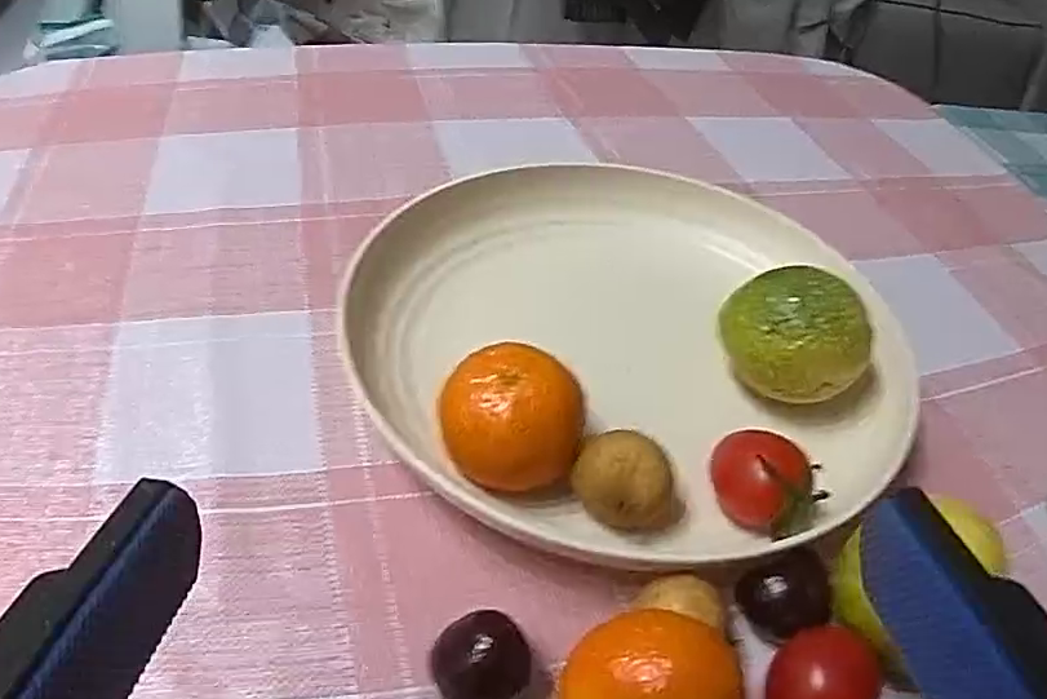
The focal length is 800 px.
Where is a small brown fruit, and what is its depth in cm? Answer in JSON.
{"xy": [624, 482], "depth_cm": 21.7}
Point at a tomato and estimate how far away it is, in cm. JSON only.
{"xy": [759, 476], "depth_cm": 22.8}
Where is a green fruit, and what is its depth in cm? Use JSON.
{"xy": [795, 330], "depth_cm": 26.8}
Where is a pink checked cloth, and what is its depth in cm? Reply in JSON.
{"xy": [85, 290], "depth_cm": 28.4}
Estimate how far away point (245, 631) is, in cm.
18.7
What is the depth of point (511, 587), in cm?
21.6
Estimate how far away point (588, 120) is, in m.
0.458
